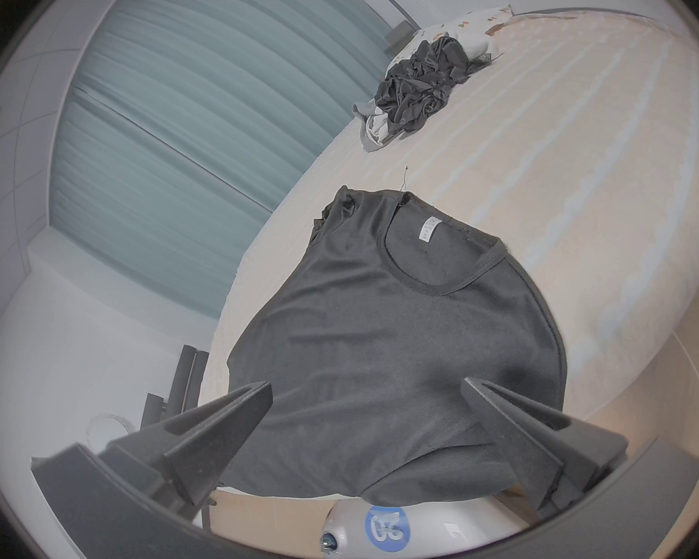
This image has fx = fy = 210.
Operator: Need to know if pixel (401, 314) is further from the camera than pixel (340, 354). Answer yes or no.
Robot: No
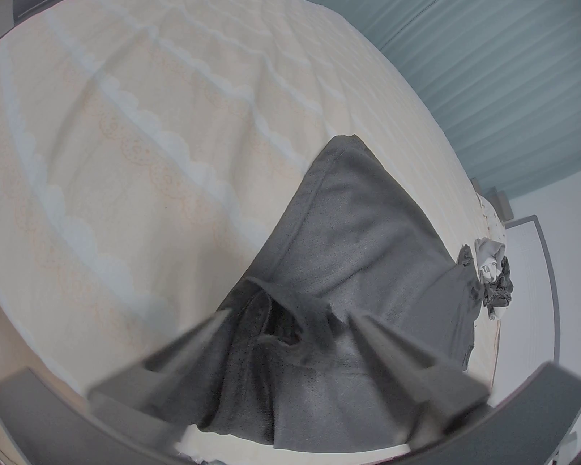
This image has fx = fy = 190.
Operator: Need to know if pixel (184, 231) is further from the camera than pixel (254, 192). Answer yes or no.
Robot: No
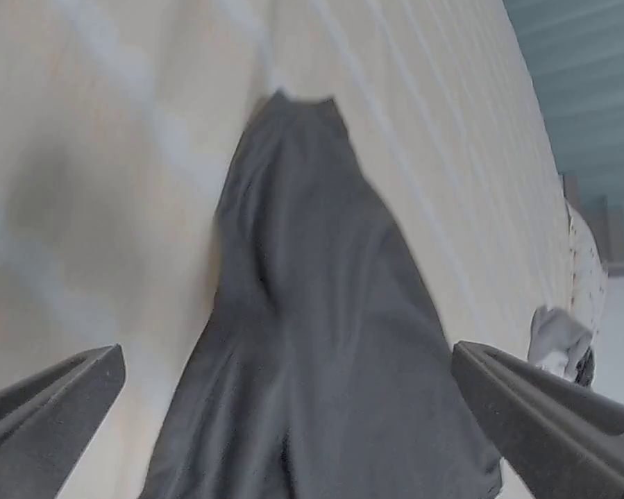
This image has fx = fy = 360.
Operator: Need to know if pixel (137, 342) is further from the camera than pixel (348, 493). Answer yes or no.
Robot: No
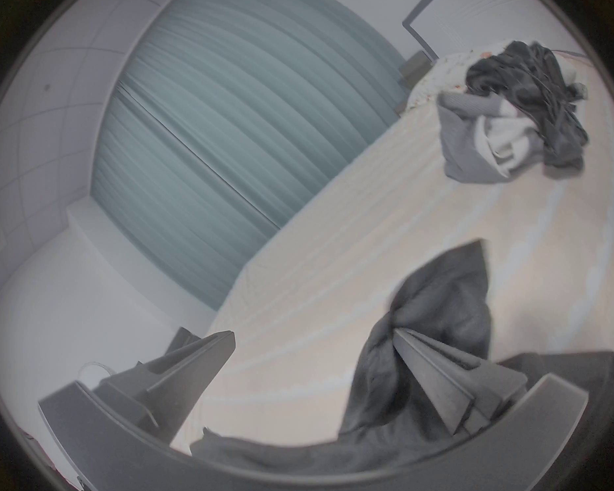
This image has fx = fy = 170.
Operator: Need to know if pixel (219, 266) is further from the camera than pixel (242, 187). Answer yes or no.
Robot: Yes
